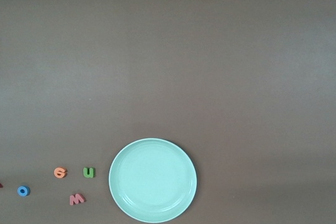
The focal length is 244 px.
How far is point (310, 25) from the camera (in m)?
0.506
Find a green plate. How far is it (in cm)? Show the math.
Location: (153, 179)
Endpoints: (122, 149), (184, 211)
Apparent span = √((184 - 122)² + (211 - 149)²) = 88 px
Real span ≈ 19.8 cm
Depth = focal length × real span / apparent span = 244 × 19.8 / 88 = 54.9 cm
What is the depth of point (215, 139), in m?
0.551
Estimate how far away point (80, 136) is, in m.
0.564
